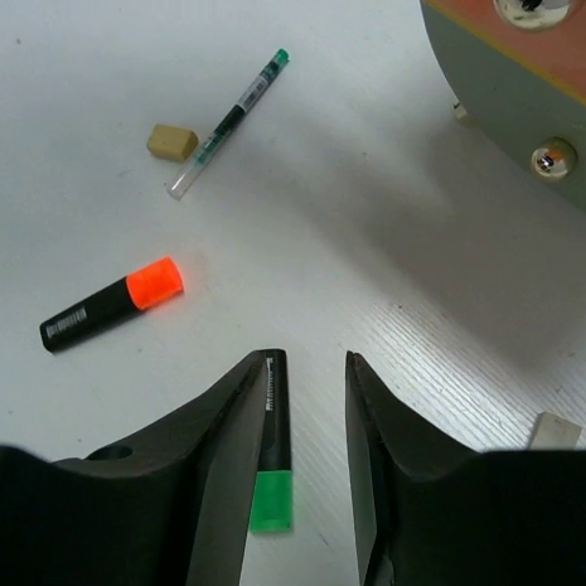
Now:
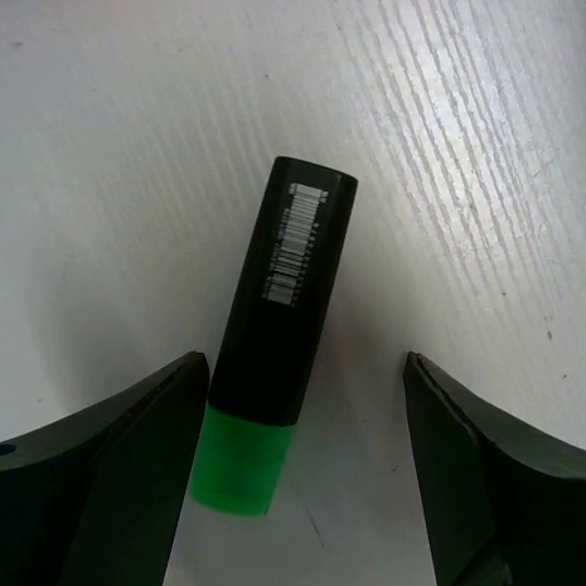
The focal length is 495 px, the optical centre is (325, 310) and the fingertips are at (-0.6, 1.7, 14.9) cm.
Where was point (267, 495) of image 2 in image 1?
[286, 511]
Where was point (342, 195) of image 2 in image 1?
[280, 357]
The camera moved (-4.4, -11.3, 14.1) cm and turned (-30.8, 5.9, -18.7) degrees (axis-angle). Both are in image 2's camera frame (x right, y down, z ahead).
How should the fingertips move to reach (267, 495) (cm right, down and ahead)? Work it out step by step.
Same point in image 1: (286, 511)
Lens distortion: small
Corrected for the turn = (286, 511) rotated by (30.8, -5.9, 18.7) degrees = (220, 209)
Shift in y = 209 - 495 = -286 px
Pixels from centre = 209 - 310 = -101 px
Depth = (focal length * move down - pixels from centre * move ahead) / shift = (495 * (-11.3) - (-101) * 14.1) / (-286) = (-5593.5 - (-1424.1)) / (-286) = -4169.4 / (-286) = 14.6 cm
Right of the camera = (x - centre x) * depth / focal length = (267 - 325) * 14.6 / 495 = -1.7 cm
Down from the camera = (y - centre y) * depth / focal length = (495 - 310) * 14.6 / 495 = 5.5 cm
From the fingertips = (right, down, depth) - fingertips = (-1.7, 5.5, 14.6) - (-0.6, 1.7, 14.9) = (-1.1, 3.8, -0.3) cm
If I closed now, would that point be between the fingertips? no
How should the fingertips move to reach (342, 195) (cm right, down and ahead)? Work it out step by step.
Same point in image 1: (280, 357)
Lens distortion: small
Corrected for the turn = (280, 357) rotated by (30.8, -5.9, 18.7) degrees = (253, 49)
Shift in y = 49 - 195 = -146 px
Pixels from centre = 49 - 310 = -261 px
Depth = (focal length * move down - pixels from centre * move ahead) / shift = (495 * (-11.3) - (-261) * 14.1) / (-146) = (-5593.5 - (-3680.1)) / (-146) = -1913.4 / (-146) = 13.1 cm
Right of the camera = (x - centre x) * depth / focal length = (342 - 325) * 13.1 / 495 = 0.4 cm
Down from the camera = (y - centre y) * depth / focal length = (195 - 310) * 13.1 / 495 = -3.0 cm
From the fingertips = (right, down, depth) - fingertips = (0.4, -3.0, 13.1) - (-0.6, 1.7, 14.9) = (1.0, -4.7, -1.8) cm
If I closed now, would that point be between the fingertips? no
